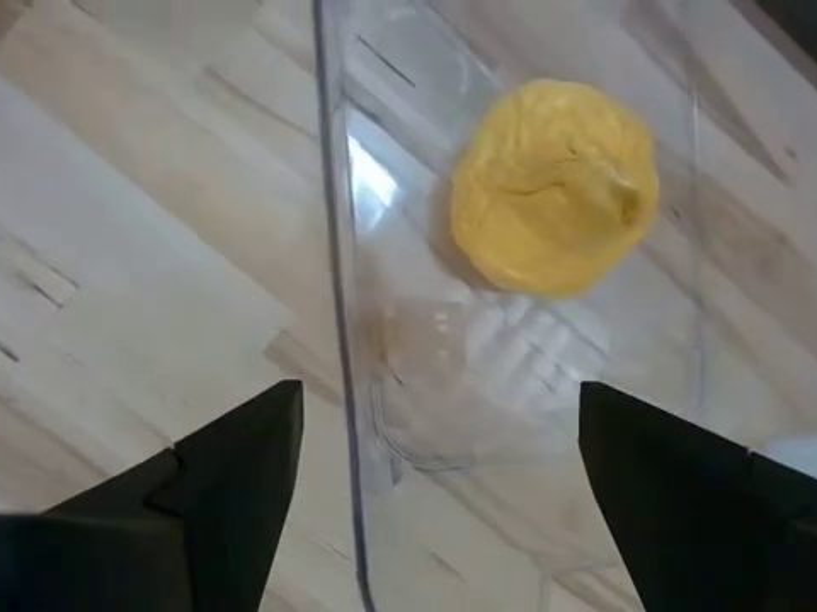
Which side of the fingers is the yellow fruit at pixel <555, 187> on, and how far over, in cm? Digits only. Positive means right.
4.0
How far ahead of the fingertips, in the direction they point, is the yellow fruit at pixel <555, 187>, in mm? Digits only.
73
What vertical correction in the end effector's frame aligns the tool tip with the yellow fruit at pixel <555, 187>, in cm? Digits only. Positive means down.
-3.1
